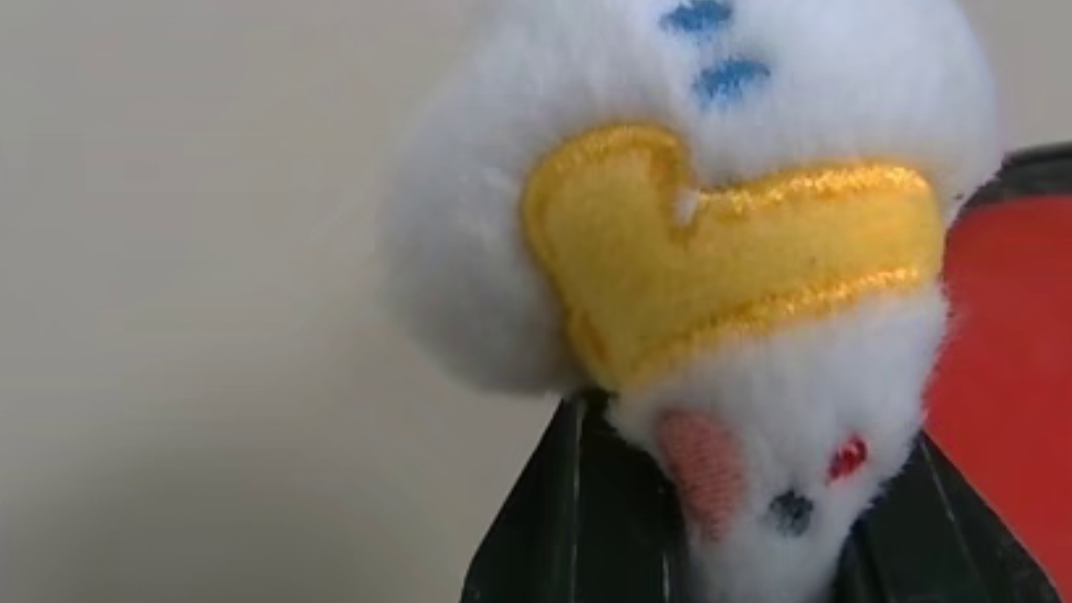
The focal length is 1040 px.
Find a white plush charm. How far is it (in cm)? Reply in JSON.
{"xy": [706, 148], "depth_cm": 6.7}
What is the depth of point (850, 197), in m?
0.068
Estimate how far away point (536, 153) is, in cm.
7.3
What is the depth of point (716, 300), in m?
0.066
